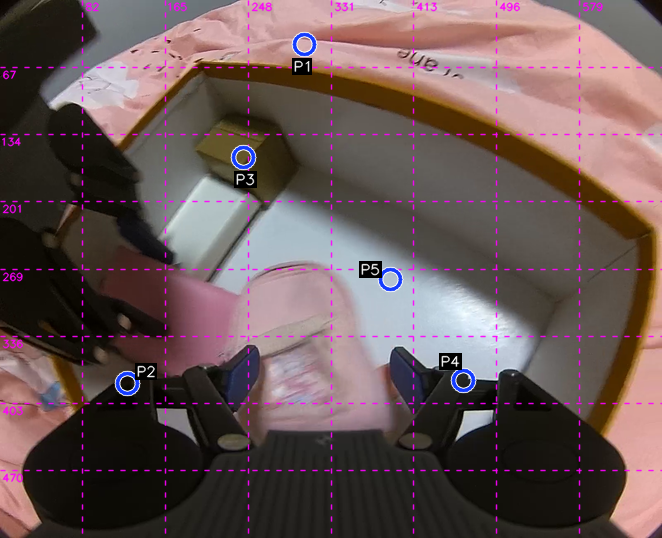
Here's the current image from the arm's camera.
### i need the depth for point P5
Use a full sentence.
The range from the camera to point P5 is 20.2 cm.

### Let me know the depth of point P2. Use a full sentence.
Measured from the camera, point P2 is 7.1 cm away.

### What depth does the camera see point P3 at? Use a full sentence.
The distance between the lens and point P3 is 19.7 cm.

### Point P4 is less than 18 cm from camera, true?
Yes

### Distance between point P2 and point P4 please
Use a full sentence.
The straight-line distance between point P2 and point P4 is 9.7 cm.

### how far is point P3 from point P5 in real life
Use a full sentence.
Measured in 3D, the distance from point P5 to point P3 is 12.9 cm.

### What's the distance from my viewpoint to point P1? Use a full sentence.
By my estimate, point P1 is 27.2 cm from the camera.

